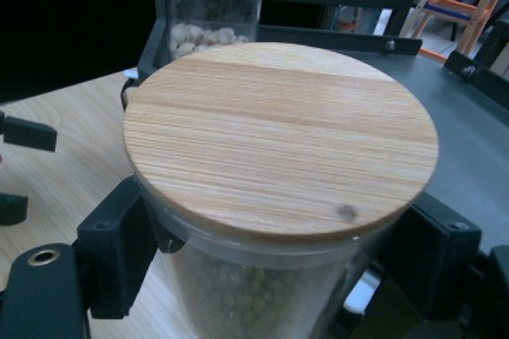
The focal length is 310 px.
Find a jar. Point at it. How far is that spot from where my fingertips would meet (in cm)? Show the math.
Where the fingertips would meet: pixel (260, 187), depth ~ 11.2 cm
Jar: pixel (269, 212), depth ~ 5.3 cm
Ahead = object depth - fingertip depth = 5.3 - 11.2 = -5.9 cm
Right of the fingertips ~ -0.3 cm
Down from the fingertips ~ 0.1 cm
Total distance = sqrt(ahead**2 + right**2 + down**2) = sqrt((-5.9)**2 + (-0.3)**2 + 0.1**2) = 5.9 cm
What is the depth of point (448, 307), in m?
0.070
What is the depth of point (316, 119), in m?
0.071
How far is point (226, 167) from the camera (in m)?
0.060
